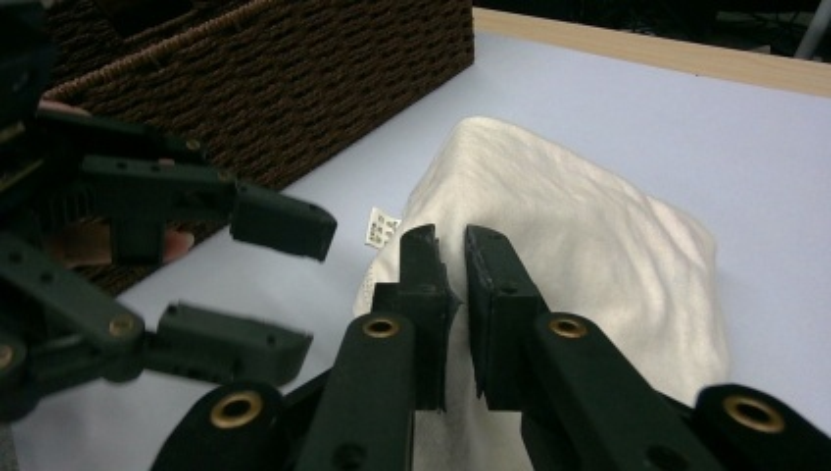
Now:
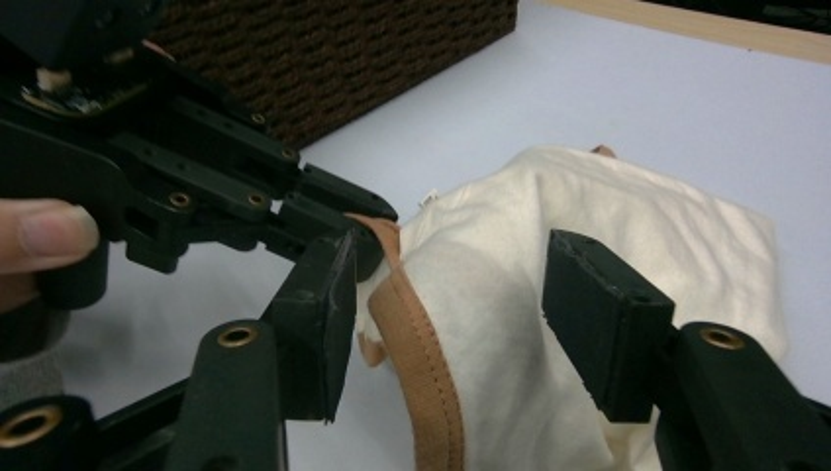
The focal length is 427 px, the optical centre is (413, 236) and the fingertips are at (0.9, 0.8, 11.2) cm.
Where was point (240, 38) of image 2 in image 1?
[193, 100]
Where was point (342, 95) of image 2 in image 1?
[303, 143]
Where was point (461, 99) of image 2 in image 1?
[423, 138]
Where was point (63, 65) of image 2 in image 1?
out of view
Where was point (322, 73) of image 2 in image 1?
[281, 125]
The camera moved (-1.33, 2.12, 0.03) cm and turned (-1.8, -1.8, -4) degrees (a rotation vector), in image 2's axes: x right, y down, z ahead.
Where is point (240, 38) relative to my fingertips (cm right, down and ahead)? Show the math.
Same point in image 1: (193, 100)
Lens distortion: small
Corrected for the turn = (193, 100) rotated by (1.8, 1.8, 4) degrees = (218, 73)
Disparity in y = 73 − 38 = 35 px
Pixels from centre = 73 − 236 = -163 px
Depth = (focal length × move down − pixels from centre × move ahead) / disparity = (427 × 2.12 − (-163) × 0.03) / 35 = (905.24 − (-4.89)) / 35 = 910.13 / 35 = 26.0 cm
Right of the camera ≈ -10.7 cm
Down from the camera ≈ -12.2 cm
Offset = (right, down, depth) − fingertips = (-10.7, -12.2, 26.0) − (0.9, 0.8, 11.2) = (-11.6, -13.0, 14.8) cm
Between the fingers? no
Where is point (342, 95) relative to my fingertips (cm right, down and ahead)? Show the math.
Same point in image 1: (303, 143)
Lens distortion: small
Corrected for the turn = (303, 143) rotated by (1.8, 1.8, 4) degrees = (324, 123)
Disparity in y = 123 − 95 = 28 px
Pixels from centre = 123 − 236 = -113 px
Depth = (focal length × move down − pixels from centre × move ahead) / disparity = (427 × 2.12 − (-113) × 0.03) / 28 = (905.24 − (-3.39)) / 28 = 908.63 / 28 = 32.5 cm
Right of the camera = (x − centre x) × depth / focal length = (342 − 413) × 32.5 / 427 = -5.4 cm
Down from the camera = (y − centre y) × depth / focal length = (95 − 236) × 32.5 / 427 = -10.7 cm
Offset = (right, down, depth) − fingertips = (-5.4, -10.7, 32.5) − (0.9, 0.8, 11.2) = (-6.3, -11.5, 21.3) cm
Between the fingers? no
